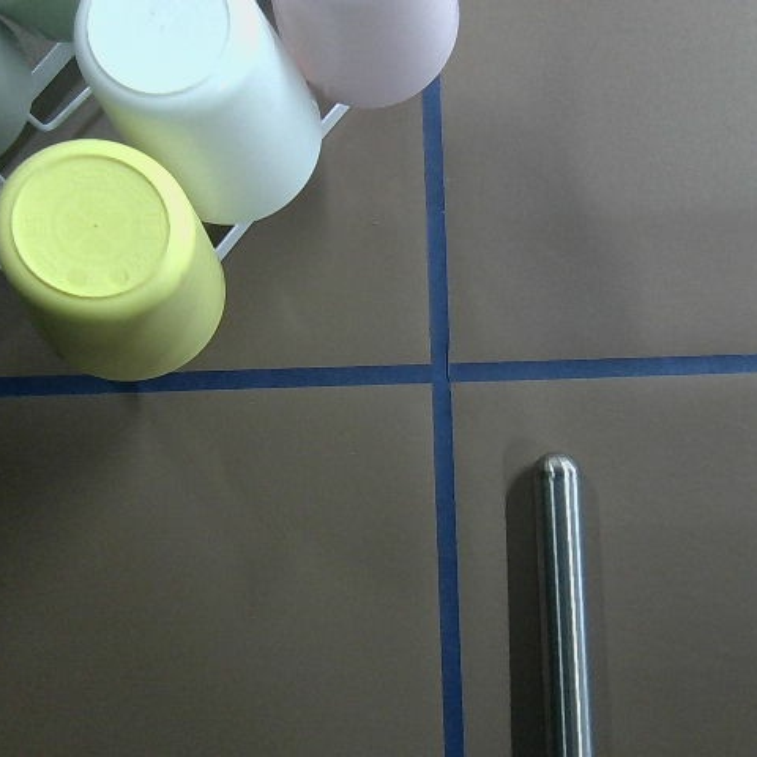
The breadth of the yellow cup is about 5.7 centimeters.
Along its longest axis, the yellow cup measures 9.1 centimeters.
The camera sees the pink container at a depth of 27.1 centimeters.
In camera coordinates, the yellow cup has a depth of 21.9 centimeters.
